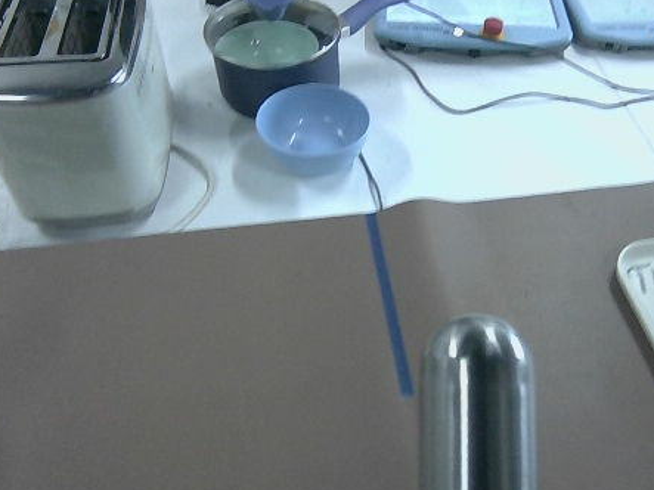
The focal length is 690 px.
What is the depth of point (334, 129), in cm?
88.2
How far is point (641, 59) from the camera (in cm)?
114.5
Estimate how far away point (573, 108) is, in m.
1.04
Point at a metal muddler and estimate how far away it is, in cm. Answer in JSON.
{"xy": [479, 442], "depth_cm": 12.5}
